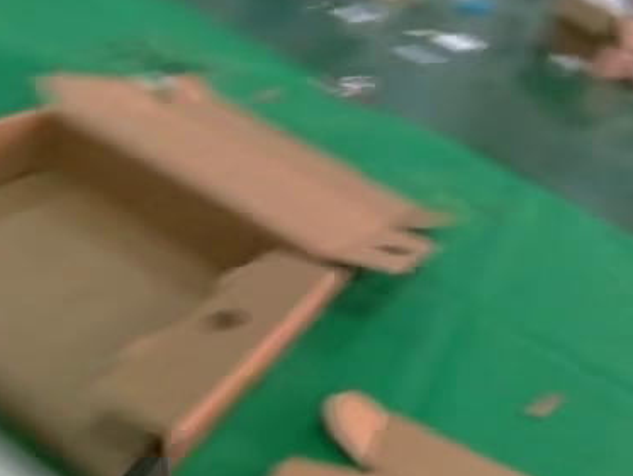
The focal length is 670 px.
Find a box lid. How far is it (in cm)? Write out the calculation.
Location: (243, 169)
Edges: (72, 75), (419, 261)
Size in pixels = sqrt((419 - 72)^2 + (261 - 75)^2) = 394 px
Actual size ≈ 32.9 cm
Distance from the camera = focal length * actual size / size in pixels = 670 * 32.9 / 394 = 55.9 cm
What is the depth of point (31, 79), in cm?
60.4
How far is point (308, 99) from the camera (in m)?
0.778
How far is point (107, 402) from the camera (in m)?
0.289
